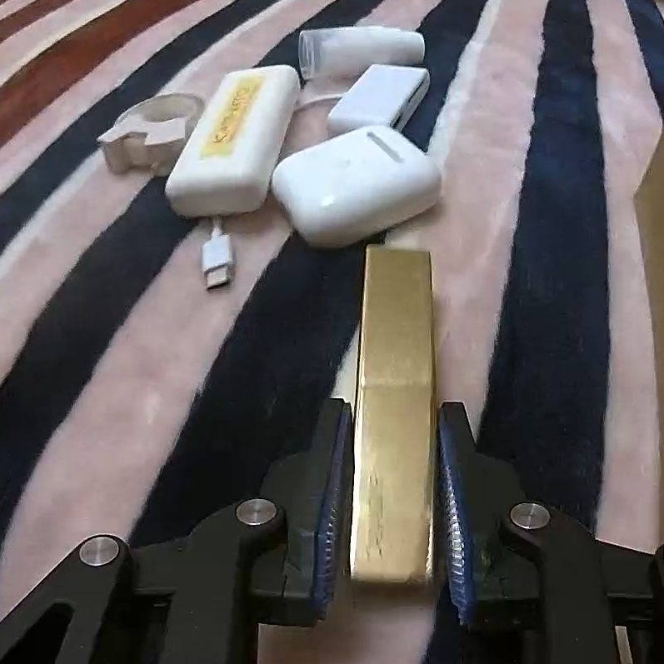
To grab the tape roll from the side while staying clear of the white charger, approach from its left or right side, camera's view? left
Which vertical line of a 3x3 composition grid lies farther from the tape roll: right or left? right
